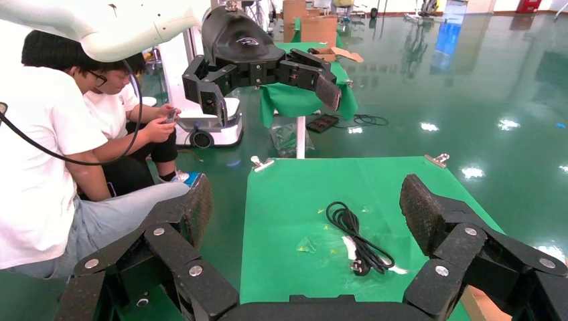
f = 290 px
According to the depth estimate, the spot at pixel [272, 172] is 0.9 m from the camera.
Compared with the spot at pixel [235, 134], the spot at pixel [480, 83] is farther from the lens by 1.0 m.
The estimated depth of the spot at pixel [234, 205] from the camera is 1.9 m.
